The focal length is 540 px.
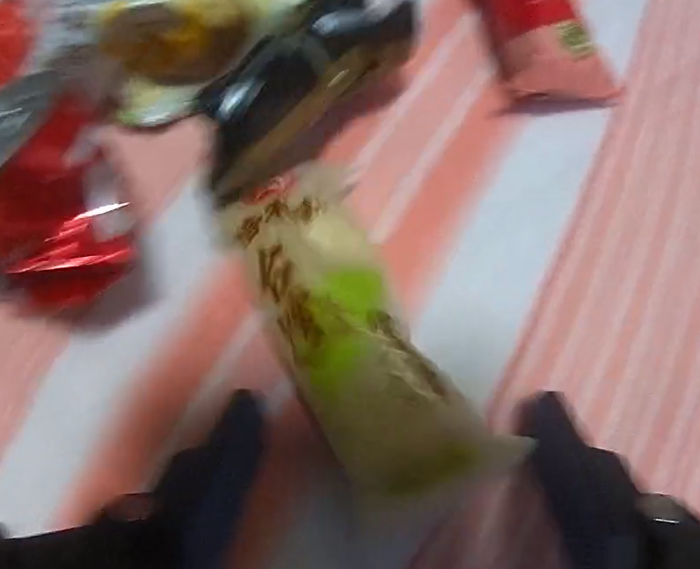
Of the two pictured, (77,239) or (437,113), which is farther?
(437,113)

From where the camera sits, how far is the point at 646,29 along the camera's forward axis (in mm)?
154

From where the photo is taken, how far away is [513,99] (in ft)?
0.478

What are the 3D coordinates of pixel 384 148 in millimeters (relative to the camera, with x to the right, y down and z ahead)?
(9, -36, 142)

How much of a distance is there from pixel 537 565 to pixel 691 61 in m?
0.163

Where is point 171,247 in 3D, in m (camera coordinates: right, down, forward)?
(-0.047, -0.009, 0.137)

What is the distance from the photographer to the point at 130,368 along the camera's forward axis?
0.410 feet

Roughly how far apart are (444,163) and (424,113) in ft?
0.060

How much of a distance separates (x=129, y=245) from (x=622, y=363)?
0.366ft

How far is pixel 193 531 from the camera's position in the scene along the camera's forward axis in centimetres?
7.6

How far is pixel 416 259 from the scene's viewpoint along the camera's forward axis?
0.420 ft

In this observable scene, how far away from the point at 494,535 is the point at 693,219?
3.73 inches

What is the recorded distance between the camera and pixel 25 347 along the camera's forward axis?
13.0cm

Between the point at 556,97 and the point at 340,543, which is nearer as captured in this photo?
the point at 340,543

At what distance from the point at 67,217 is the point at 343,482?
80mm

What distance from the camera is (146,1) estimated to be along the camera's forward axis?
12.4 centimetres

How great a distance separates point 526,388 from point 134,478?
9.1cm

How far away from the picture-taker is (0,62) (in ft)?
0.517

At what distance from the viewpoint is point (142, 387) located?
123 mm

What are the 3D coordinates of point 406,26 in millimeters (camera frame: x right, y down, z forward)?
(14, -68, 131)
